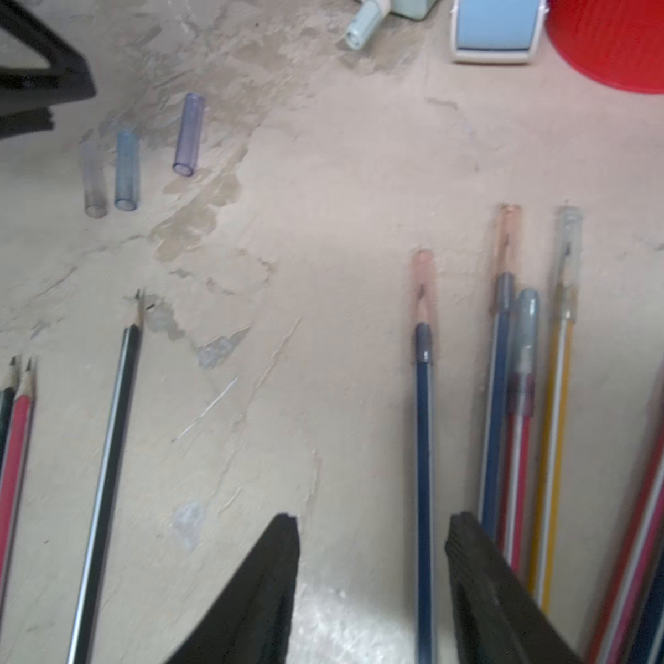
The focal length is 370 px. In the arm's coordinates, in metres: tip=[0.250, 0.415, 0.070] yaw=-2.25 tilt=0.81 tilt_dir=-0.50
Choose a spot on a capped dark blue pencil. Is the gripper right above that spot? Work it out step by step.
Capped dark blue pencil: at (424, 460)
Spot straight below the gripper: (401, 515)
Offset right in the image ≈ 0.011 m
Offset up in the image ≈ 0.019 m
Image right, in the arm's axes = (cos(yaw), sin(yaw)) = (cos(-2.25), sin(-2.25)) = (-0.628, -0.778)
Image up, in the arm's axes = (-sin(yaw), cos(yaw)) = (0.778, -0.628)
Move = offset right * image right + offset up * image up = 0.011 * (-0.628, -0.778) + 0.019 * (0.778, -0.628) = (0.008, -0.020) m
New position = tip + move = (0.250, 0.415) + (0.008, -0.020) = (0.258, 0.395) m
Distance to move = sqrt(0.008^2 + (-0.020)^2) = 0.022 m
Lined up (within 0.02 m)? 0.022 >= 0.02, so no
